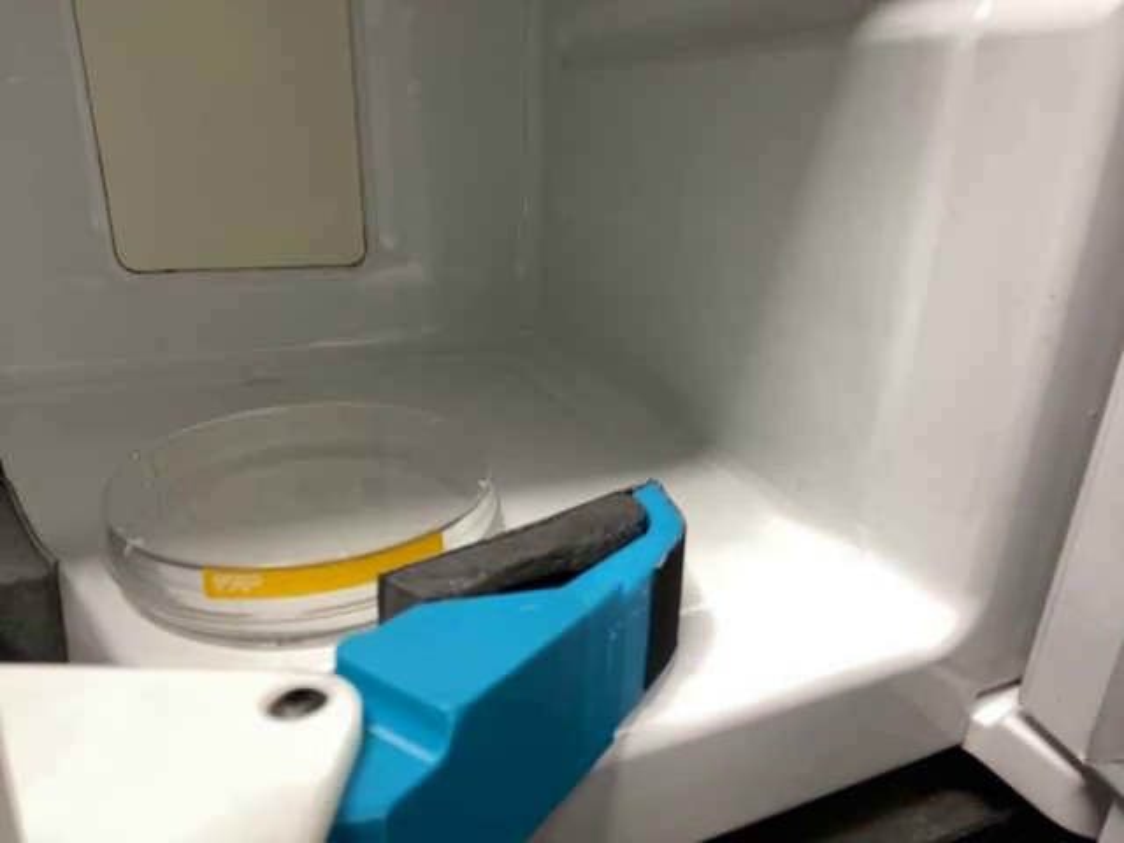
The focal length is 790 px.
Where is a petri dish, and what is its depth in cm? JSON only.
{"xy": [301, 510], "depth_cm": 21.2}
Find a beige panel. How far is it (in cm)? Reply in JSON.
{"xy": [220, 132], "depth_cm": 32.5}
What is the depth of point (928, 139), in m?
0.173
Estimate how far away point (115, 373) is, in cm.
33.7
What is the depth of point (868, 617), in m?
0.186
